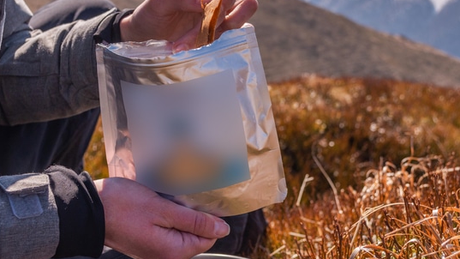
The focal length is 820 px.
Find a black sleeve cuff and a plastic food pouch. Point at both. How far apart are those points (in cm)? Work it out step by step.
Black sleeve cuff: pixel (77, 213), depth ~ 73.0 cm
Plastic food pouch: pixel (192, 122), depth ~ 74.5 cm
Difference across the image ~ 13.0 cm
Depth difference = 74.5 - 73.0 = 1.5 cm
Total distance = sqrt(difference across the image**2 + depth difference**2) = sqrt(13.0**2 + 1.5**2) = 13.1 cm
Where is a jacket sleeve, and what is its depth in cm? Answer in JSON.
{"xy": [45, 68], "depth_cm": 102.1}
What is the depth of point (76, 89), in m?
1.009
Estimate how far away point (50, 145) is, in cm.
112.4
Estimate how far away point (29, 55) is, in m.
1.036
